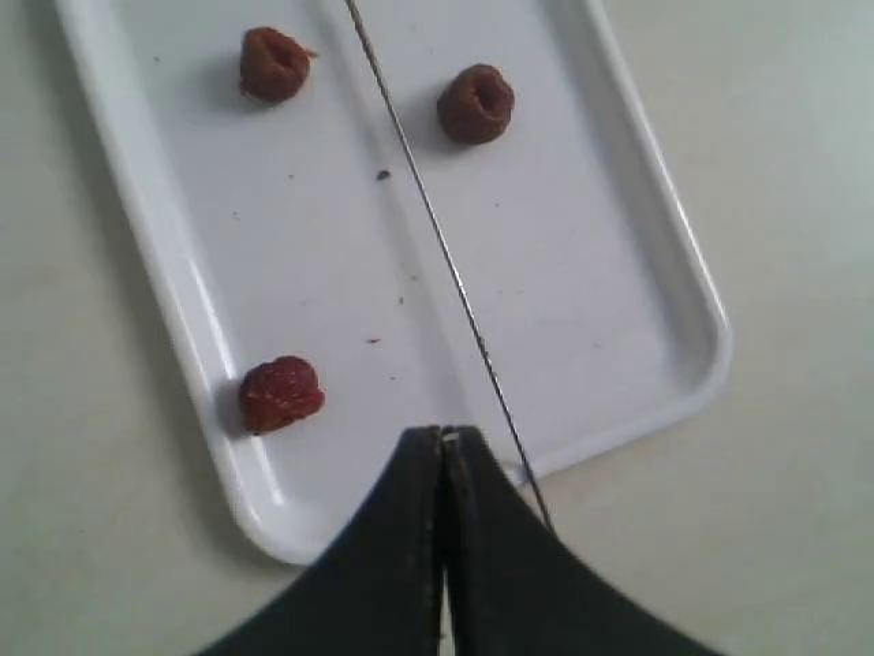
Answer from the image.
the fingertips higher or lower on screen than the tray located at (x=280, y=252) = lower
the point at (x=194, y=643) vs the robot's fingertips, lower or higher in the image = lower
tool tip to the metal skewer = 19.7 centimetres
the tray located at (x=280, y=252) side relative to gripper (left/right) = left
